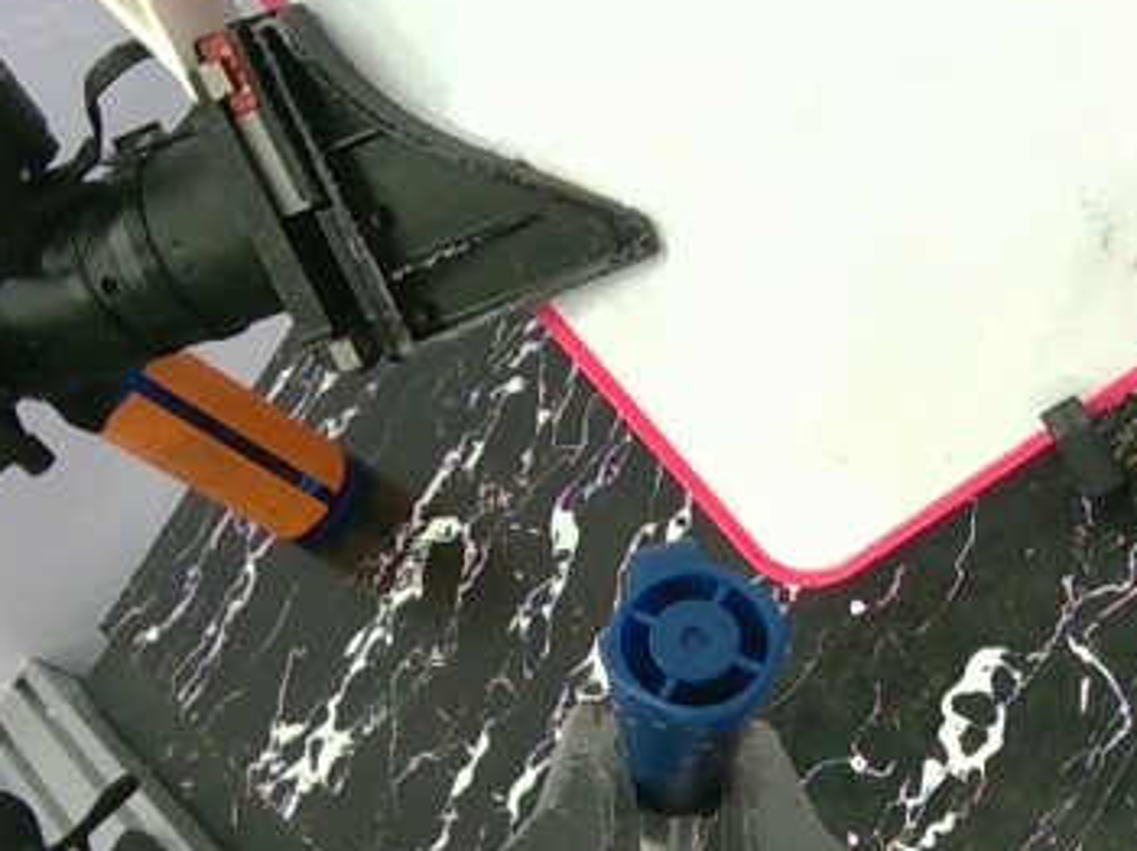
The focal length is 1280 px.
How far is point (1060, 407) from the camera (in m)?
0.391
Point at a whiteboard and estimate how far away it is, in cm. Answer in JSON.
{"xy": [985, 95], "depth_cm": 35.0}
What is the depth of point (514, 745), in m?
0.515
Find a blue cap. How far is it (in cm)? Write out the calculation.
Location: (696, 638)
Endpoints: (607, 646), (752, 712)
Span in pixels = √((752 - 607)² + (712 - 646)²) = 159 px
Physical span ≈ 1.3 cm
Depth = focal length × physical span / span in pixels = 1280 × 1.3 / 159 = 10.5 cm
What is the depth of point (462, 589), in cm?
57.5
